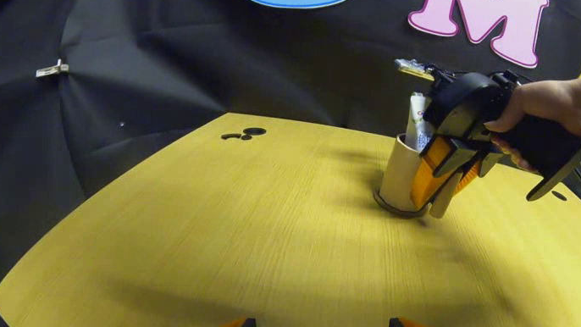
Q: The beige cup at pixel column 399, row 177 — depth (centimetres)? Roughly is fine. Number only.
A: 34
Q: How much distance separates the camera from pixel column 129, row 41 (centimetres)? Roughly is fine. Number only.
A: 53
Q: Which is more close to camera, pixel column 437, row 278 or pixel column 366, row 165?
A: pixel column 437, row 278
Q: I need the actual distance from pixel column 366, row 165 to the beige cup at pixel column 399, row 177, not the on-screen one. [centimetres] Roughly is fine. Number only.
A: 16
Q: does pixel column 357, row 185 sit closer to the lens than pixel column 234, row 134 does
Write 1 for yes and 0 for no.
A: 1
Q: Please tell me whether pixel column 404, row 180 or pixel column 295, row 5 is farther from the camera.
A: pixel column 295, row 5
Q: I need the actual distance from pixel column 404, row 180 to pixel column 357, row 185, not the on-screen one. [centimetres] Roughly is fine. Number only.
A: 10
